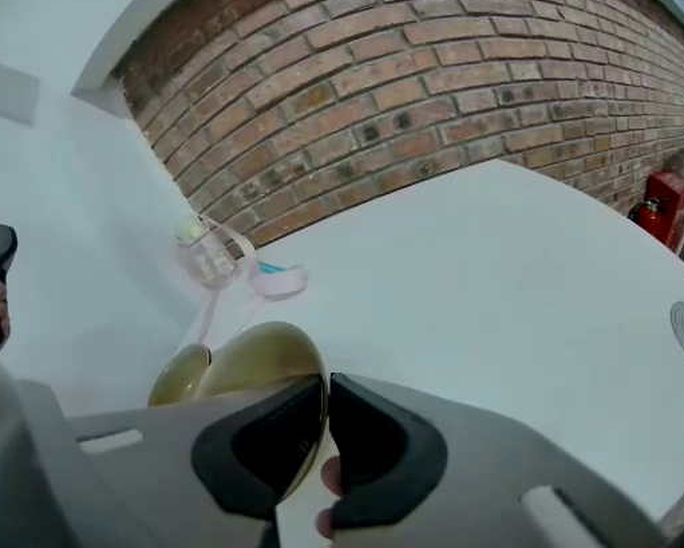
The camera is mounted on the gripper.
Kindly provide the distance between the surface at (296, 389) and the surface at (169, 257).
511 mm
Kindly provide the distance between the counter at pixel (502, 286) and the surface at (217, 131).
605 mm
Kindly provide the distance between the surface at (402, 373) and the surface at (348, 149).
447 mm
